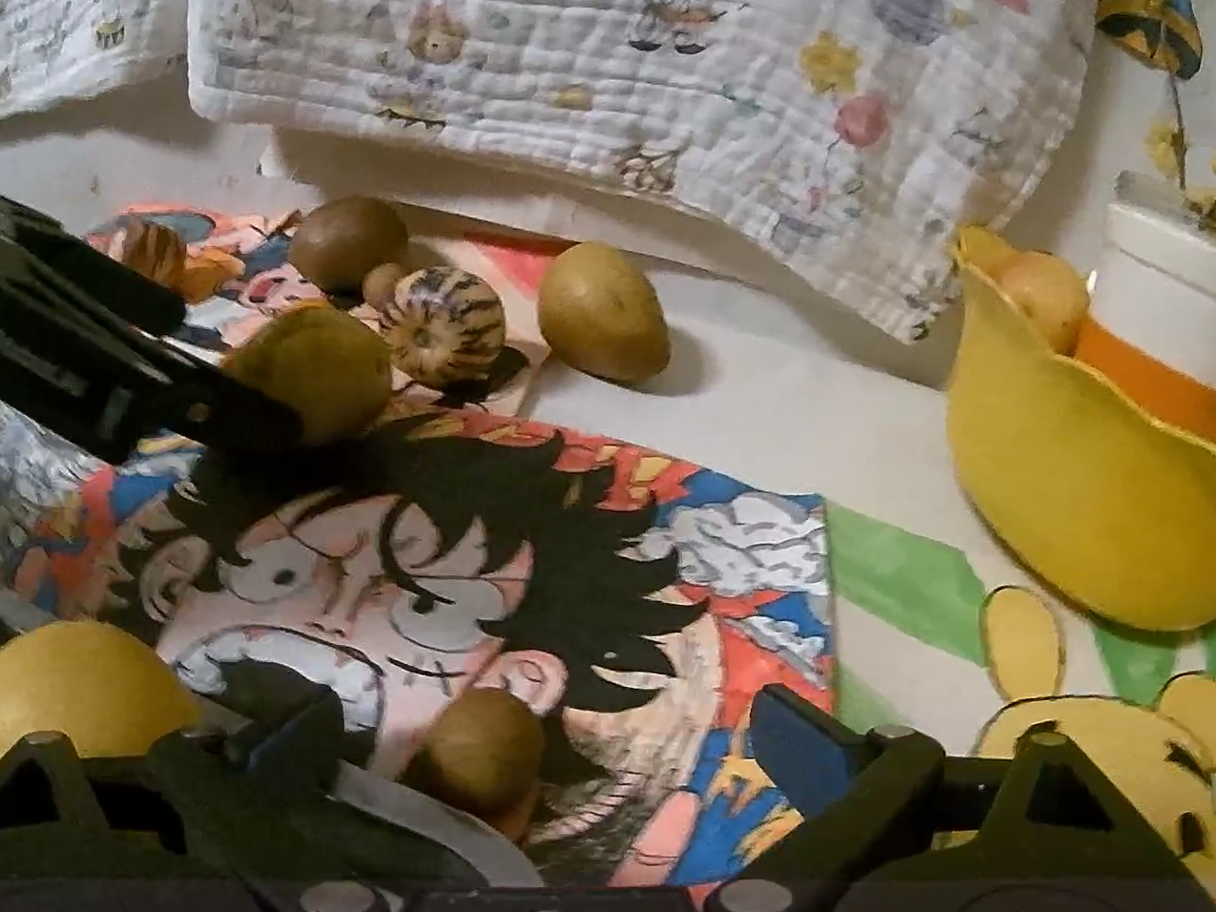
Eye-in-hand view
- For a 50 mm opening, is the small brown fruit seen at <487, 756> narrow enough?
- yes
